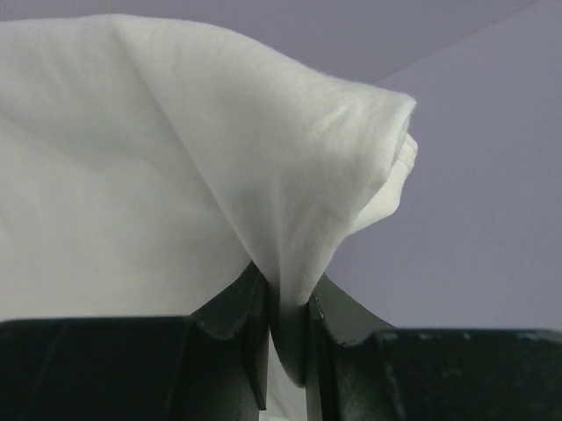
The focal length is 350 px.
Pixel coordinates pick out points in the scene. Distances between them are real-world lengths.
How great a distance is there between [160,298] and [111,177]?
3.27 inches

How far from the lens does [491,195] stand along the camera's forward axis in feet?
1.076

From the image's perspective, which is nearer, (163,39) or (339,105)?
(339,105)

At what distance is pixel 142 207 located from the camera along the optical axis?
216 mm

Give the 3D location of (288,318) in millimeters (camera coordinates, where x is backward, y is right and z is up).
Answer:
(-112, 0, -34)

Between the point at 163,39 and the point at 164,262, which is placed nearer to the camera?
the point at 163,39

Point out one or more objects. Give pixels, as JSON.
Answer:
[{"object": "white t-shirt", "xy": [176, 175]}]

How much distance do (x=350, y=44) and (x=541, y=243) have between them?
252 mm

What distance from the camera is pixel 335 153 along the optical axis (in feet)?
0.438

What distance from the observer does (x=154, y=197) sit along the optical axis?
215 mm

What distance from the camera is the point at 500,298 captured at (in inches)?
12.55

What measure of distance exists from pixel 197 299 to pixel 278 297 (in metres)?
0.127

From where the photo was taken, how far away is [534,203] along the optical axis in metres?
0.304

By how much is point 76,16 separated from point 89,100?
0.399 ft

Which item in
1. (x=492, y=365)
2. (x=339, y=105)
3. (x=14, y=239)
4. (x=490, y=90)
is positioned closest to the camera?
(x=492, y=365)

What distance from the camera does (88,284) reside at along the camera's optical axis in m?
0.223

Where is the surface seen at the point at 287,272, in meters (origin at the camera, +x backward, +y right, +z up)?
(-0.120, 0.000, -0.019)

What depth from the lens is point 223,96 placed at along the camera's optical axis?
156mm
